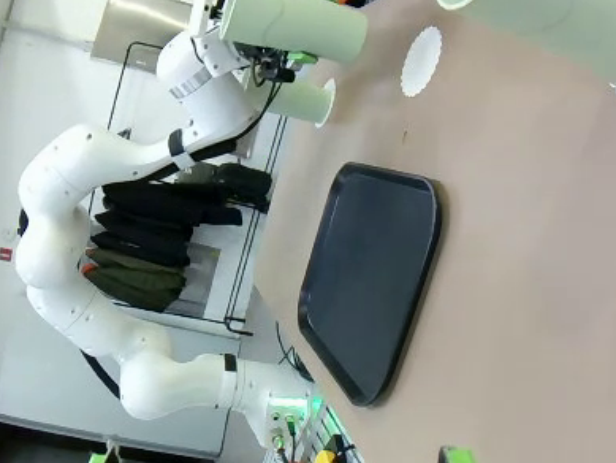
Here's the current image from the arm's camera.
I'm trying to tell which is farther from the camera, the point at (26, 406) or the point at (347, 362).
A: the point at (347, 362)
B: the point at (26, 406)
B
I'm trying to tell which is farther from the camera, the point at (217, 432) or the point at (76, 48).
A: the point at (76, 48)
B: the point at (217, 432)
B
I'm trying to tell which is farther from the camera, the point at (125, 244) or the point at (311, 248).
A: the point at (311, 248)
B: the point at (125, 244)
B
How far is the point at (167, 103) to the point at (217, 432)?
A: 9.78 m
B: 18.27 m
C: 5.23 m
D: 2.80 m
D
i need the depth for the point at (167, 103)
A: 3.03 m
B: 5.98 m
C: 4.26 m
C
